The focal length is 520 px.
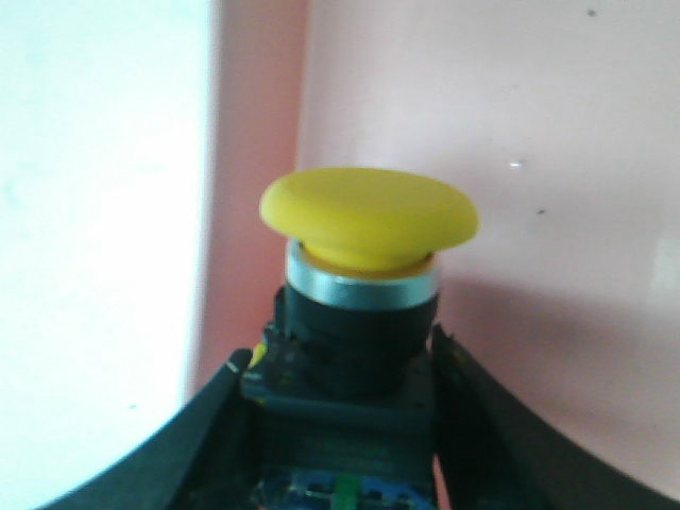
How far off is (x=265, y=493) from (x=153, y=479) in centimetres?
1.4

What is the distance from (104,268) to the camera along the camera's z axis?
0.960 feet

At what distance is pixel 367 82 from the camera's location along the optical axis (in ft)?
0.849

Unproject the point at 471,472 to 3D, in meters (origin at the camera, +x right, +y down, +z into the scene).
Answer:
(0.017, 0.030, 0.068)

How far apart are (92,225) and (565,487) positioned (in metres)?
0.283

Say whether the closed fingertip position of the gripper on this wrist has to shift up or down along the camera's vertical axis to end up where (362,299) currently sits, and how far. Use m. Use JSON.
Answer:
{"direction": "up", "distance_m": 0.022}

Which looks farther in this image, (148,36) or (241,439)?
(148,36)

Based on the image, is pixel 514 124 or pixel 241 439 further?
pixel 514 124

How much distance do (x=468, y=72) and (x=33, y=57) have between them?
0.761 ft

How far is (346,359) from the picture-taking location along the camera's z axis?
3.60 inches

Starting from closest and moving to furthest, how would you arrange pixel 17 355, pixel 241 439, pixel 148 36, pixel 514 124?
pixel 241 439, pixel 514 124, pixel 148 36, pixel 17 355

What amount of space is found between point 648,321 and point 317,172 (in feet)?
0.699

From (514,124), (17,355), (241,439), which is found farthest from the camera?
(17,355)

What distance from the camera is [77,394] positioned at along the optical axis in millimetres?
300

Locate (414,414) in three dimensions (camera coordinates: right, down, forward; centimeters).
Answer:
(1.3, 2.8, 8.7)

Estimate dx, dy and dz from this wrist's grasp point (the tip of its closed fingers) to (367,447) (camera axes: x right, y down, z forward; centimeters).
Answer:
(0.2, 0.3, -2.6)

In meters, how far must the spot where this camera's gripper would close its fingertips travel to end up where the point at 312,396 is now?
0.027

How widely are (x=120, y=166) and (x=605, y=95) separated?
24.7 centimetres

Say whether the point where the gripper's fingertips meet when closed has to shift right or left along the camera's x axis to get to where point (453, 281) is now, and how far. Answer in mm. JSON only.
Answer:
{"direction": "right", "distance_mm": 55}

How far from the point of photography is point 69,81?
0.287 metres

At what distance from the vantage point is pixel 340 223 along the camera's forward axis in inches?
3.41

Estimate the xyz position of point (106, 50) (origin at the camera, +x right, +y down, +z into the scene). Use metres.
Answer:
(-0.123, -0.103, 0.282)

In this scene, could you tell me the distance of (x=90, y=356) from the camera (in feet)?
0.976

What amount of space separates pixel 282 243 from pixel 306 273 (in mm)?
180

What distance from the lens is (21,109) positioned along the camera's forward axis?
0.957 ft

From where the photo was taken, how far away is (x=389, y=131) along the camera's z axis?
260mm

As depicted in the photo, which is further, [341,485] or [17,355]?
[17,355]
